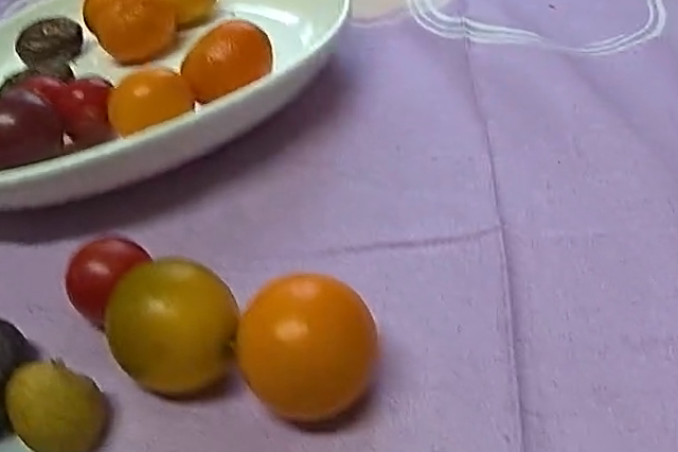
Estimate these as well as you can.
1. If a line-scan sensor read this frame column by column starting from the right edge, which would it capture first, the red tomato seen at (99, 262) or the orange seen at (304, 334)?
the orange
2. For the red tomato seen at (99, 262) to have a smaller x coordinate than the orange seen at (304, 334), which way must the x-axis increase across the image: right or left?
right
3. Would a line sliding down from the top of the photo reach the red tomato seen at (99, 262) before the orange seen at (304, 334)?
yes
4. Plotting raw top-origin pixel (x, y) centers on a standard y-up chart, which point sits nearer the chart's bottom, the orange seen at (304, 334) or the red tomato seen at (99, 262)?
the red tomato
